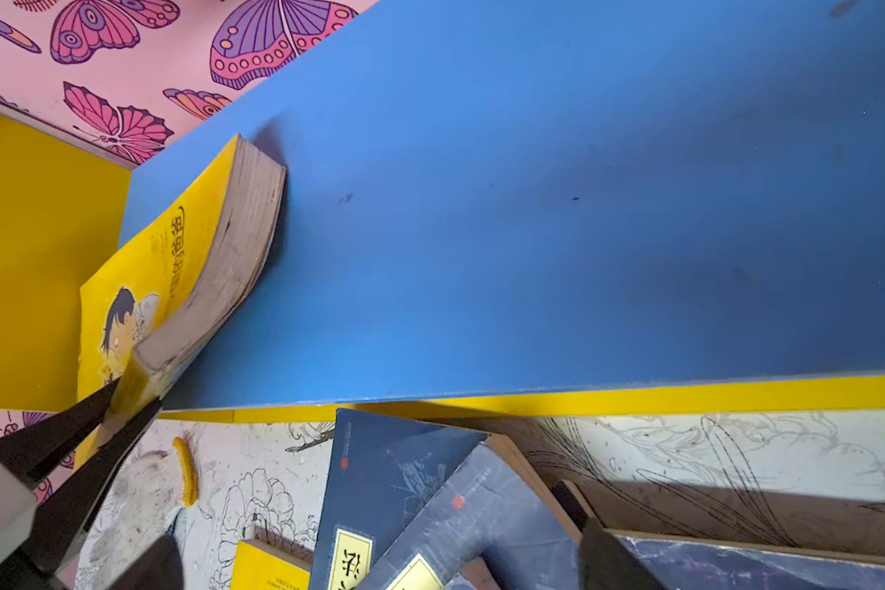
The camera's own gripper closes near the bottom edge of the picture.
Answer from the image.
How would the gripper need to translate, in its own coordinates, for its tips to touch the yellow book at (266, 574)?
Left: 3.8 inches; down: 11.2 inches; forward: 7.7 inches

